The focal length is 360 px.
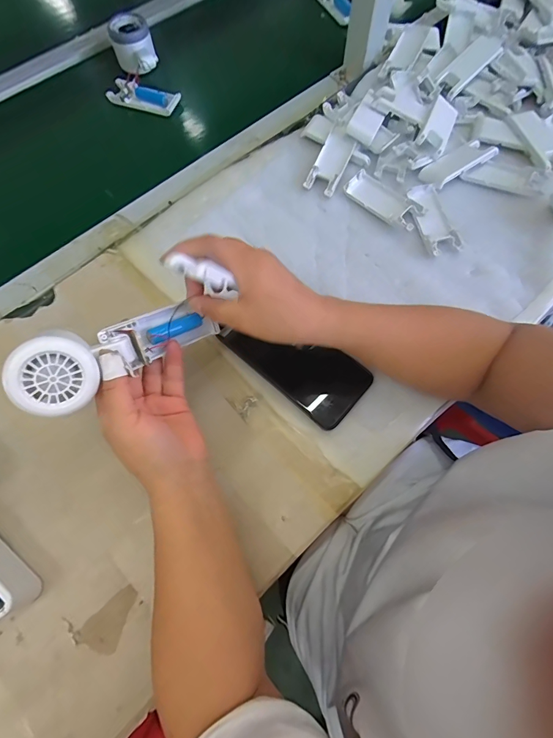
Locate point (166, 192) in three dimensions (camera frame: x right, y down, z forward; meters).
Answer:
(-0.146, -0.233, 0.481)

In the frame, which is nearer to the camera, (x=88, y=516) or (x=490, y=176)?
(x=88, y=516)

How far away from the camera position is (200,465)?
0.291 meters

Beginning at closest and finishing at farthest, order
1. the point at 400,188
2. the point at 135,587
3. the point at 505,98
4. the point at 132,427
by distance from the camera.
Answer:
the point at 132,427 → the point at 135,587 → the point at 400,188 → the point at 505,98

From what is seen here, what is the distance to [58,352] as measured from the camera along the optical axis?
248 millimetres

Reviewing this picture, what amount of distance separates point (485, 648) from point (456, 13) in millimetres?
803

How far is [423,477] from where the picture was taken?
462 millimetres

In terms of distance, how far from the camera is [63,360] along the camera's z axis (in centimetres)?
25.1

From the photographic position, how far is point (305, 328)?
29.5 cm

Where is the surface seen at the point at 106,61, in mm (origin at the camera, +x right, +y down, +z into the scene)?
(-260, -470, 557)

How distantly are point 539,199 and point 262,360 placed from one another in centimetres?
38.4

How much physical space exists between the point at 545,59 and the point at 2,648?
96.2cm

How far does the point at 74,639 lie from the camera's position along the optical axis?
0.313 meters

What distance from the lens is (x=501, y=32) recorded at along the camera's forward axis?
560 mm

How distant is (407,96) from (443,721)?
2.106 feet

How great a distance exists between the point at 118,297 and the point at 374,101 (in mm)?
417

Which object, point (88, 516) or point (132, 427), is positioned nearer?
point (132, 427)

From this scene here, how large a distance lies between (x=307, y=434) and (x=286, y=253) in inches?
8.86

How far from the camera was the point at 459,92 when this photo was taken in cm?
50.1

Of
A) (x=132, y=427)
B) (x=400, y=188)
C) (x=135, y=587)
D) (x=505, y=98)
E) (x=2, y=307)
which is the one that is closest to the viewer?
(x=132, y=427)

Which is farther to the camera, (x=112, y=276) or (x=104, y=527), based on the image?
(x=112, y=276)

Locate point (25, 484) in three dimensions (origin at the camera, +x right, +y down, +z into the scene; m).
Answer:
(-0.248, 0.115, 0.361)

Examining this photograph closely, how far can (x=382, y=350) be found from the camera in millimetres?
319
